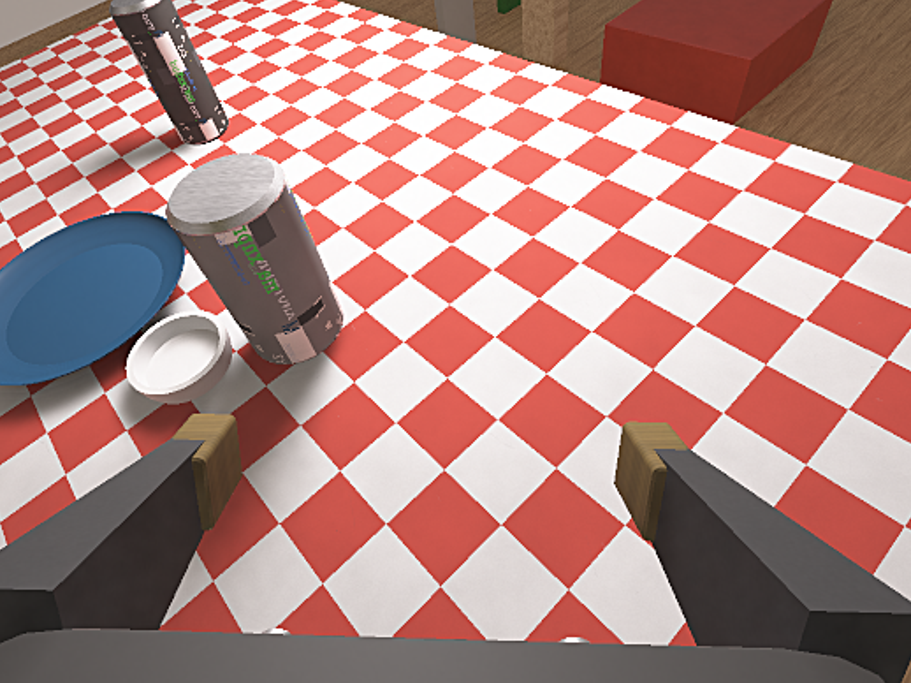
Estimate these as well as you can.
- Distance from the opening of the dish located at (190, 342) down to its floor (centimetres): 1.3 cm
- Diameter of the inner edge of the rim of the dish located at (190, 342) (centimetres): 6.0 cm
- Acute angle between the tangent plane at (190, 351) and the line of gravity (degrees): 90°
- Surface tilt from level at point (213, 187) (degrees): 0°
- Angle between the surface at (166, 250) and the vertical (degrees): 68°
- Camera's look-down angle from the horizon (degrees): 52°
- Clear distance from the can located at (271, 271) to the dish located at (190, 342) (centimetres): 1.2 cm
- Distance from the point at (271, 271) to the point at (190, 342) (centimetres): 12.6 cm
